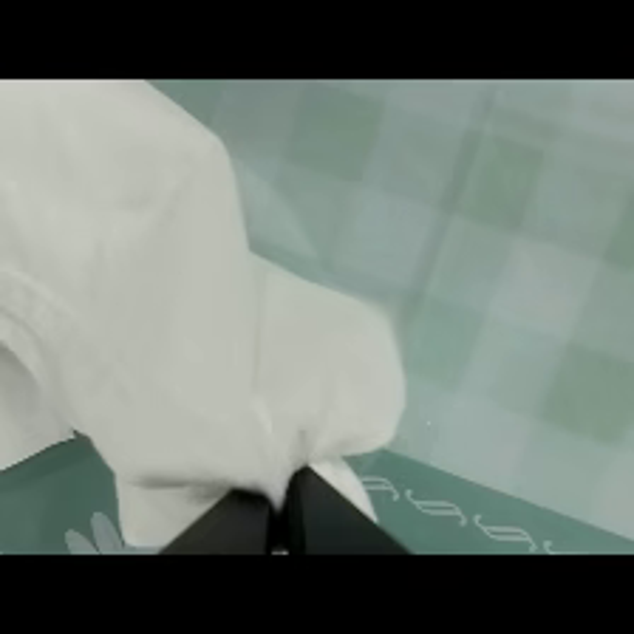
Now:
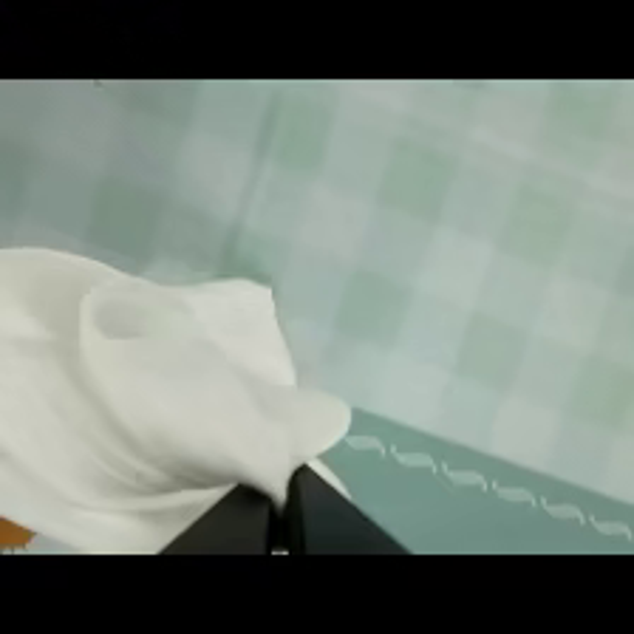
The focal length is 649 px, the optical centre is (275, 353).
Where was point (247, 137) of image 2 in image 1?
[438, 182]
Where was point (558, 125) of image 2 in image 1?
out of view
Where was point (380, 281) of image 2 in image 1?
[619, 368]
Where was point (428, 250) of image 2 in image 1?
out of view
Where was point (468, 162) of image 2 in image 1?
out of view
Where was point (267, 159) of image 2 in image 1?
[463, 209]
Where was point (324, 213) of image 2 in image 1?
[538, 277]
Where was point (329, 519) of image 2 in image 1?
on the gripper
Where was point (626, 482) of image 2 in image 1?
out of view
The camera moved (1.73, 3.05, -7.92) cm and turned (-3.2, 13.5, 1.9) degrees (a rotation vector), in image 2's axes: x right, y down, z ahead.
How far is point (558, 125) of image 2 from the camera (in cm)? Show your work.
Same point in image 1: out of view, so can't triangulate
Estimated depth: about 40.2 cm
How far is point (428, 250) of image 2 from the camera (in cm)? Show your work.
Same point in image 1: out of view, so can't triangulate
Estimated depth: about 40.5 cm
